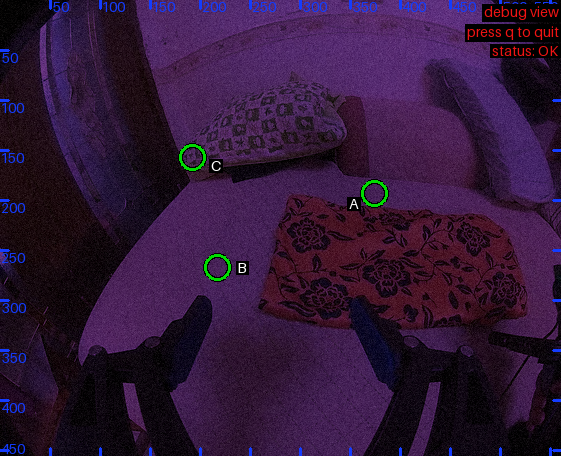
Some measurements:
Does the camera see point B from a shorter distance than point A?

Yes

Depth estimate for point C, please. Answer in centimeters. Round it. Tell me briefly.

Close to 61cm.

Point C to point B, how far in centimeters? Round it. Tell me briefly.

Approximately 41cm.

